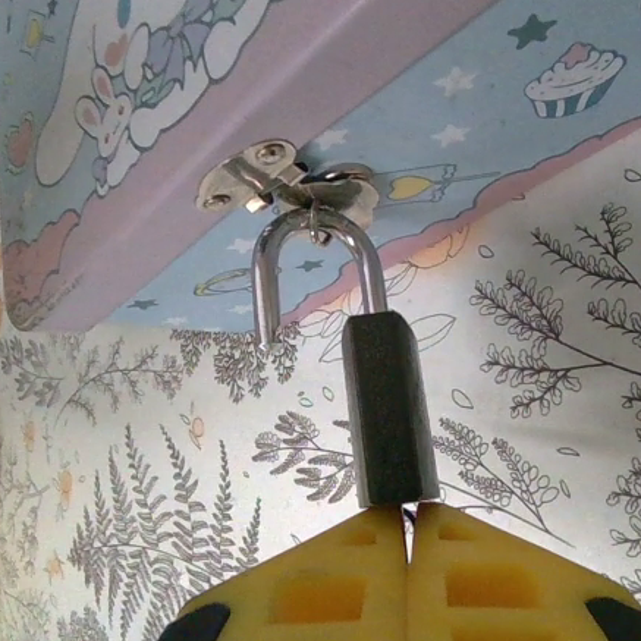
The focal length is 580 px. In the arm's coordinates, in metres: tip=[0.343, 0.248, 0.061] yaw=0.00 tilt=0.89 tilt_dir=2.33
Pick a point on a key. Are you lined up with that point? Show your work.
Key: at (407, 517)
Where the gripper would land if lowered vertically: (539, 500)
Gap right in the picture ≈ 0.005 m (measured in the arm's xy plane; from this camera angle, the point appears left of the landing spot)
Gap up in the picture ≈ 0.004 m
Picture right, in the arm's axes = (cos(yaw), sin(yaw)) = (cos(0.00), sin(0.00)) = (1.000, 0.000)
Picture up, in the arm's axes = (-sin(yaw), cos(yaw)) = (0.000, 1.000)
Move = gap right × picture right + gap up × picture up = 0.005 × (1.000, 0.000) + 0.004 × (0.000, 1.000) = (0.005, 0.004) m
New position = tip + move = (0.343, 0.248) + (0.005, 0.004) = (0.348, 0.252) m
Length of the move = √(0.005² + 0.004²) = 0.006 m
Lined up (within 0.02 m)? 0.006 < 0.02, so yes
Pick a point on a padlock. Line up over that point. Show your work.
Padlock: at (389, 408)
Where the gripper would land if lowered vertically: (539, 500)
Gap right in the picture ≈ 0.003 m
Gap up in the picture ≈ 0.021 m
Picture right, in the arm's axes = (cos(yaw), sin(yaw)) = (cos(0.00), sin(0.00)) = (1.000, 0.000)
Picture up, in the arm's axes = (-sin(yaw), cos(yaw)) = (0.000, 1.000)
Move = gap right × picture right + gap up × picture up = 0.003 × (1.000, 0.000) + 0.021 × (0.000, 1.000) = (0.003, 0.021) m
New position = tip + move = (0.343, 0.248) + (0.003, 0.021) = (0.346, 0.269) m
Length of the move = √(0.003² + 0.021²) = 0.021 m
Lined up before moving (within 0.02 m)? 0.021 ≥ 0.02, so no
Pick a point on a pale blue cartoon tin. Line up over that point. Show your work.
Pale blue cartoon tin: at (600, 113)
Where the gripper would land if lowered vertically: (539, 500)
Gap right in the picture ≈ 0.027 m
Gap up in the picture ≈ 0.077 m
Picture right, in the arm's axes = (cos(yaw), sin(yaw)) = (cos(0.00), sin(0.00)) = (1.000, 0.000)
Picture up, in the arm's axes = (-sin(yaw), cos(yaw)) = (0.000, 1.000)
Move = gap right × picture right + gap up × picture up = 0.027 × (1.000, 0.000) + 0.077 × (0.000, 1.000) = (0.027, 0.077) m
New position = tip + move = (0.343, 0.248) + (0.027, 0.077) = (0.370, 0.325) m
Length of the move = √(0.027² + 0.077²) = 0.082 m
Lined up before moving (within 0.02 m)? 0.082 ≥ 0.02, so no
